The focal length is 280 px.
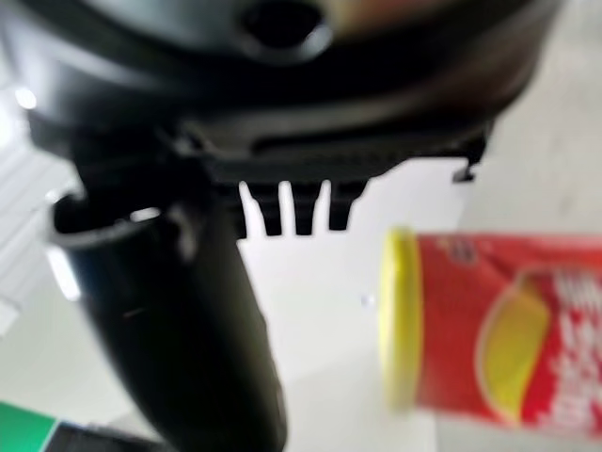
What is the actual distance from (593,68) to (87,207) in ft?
1.525

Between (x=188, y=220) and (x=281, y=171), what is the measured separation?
27 millimetres

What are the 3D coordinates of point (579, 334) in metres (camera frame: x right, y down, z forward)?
(0.103, 0.036, 0.103)

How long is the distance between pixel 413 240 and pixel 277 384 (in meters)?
0.083

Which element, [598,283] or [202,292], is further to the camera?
[598,283]

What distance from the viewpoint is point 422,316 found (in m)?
0.115

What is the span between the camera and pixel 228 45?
0.155 ft

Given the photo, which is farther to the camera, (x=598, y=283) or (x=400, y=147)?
(x=598, y=283)

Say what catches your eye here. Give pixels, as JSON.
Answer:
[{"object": "red can", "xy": [508, 329]}]

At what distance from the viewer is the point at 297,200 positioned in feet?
0.522

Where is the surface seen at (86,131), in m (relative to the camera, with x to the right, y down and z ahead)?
(-0.046, -0.023, 0.061)

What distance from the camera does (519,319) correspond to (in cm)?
10.9

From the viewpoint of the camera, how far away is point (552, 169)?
39.1 cm

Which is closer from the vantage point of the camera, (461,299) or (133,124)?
(133,124)

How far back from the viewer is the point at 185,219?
0.235ft

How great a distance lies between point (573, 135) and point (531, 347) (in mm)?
375

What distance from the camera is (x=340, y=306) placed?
87.5 centimetres

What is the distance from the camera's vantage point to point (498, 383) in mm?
110
